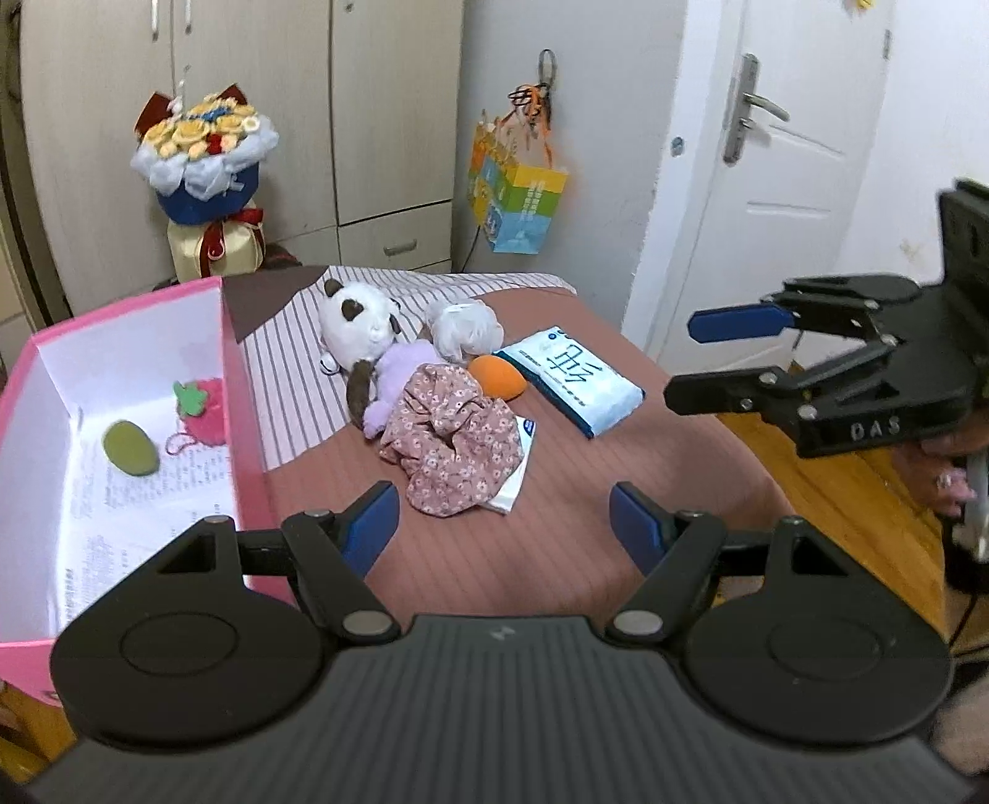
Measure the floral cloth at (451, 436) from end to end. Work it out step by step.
Physical size ≈ 8.8 cm
Edges: (406, 493), (485, 396)
Size in the image = √((485 - 406)² + (493 - 396)²) = 125 px
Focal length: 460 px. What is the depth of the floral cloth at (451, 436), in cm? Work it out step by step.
Distance = focal length × physical size / size in the image = 460 × 8.8 / 125 = 32.4 cm
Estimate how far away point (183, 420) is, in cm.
31.2
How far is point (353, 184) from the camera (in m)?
1.019
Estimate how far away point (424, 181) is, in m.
1.137
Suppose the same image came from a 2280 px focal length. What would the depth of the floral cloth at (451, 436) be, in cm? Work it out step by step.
Distance = focal length × physical size / size in the image = 2280 × 8.8 / 125 = 160.5 cm
